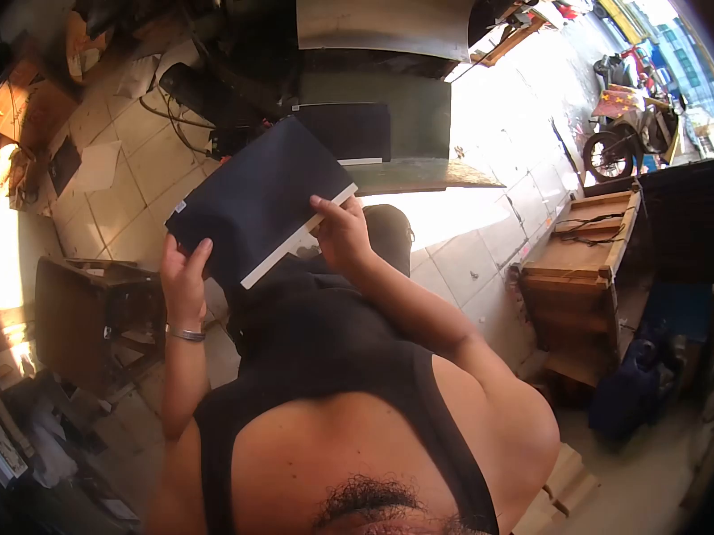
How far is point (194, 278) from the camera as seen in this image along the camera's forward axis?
31.3cm

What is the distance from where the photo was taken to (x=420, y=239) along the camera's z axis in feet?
3.707

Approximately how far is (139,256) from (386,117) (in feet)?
3.524

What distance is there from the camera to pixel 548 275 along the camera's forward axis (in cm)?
101.4

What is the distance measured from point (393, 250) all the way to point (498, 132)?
1107 mm

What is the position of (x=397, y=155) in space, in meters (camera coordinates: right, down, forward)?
(0.108, -0.293, 0.678)

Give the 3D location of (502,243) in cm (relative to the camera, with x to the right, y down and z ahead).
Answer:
(71.4, -11.5, 122.0)

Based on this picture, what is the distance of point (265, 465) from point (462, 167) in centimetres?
74.8

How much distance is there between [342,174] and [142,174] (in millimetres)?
960

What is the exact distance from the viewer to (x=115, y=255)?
82.2 centimetres

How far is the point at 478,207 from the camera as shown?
3.836 ft

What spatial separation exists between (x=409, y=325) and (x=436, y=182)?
344 millimetres

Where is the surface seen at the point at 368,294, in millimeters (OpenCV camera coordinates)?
(17, 39, 399)

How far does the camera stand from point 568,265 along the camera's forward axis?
918 millimetres

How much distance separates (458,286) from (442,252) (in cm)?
17.0

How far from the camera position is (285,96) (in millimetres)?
703

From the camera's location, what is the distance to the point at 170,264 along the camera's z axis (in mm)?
312

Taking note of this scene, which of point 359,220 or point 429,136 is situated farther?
point 429,136

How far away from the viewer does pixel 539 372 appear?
4.119 ft
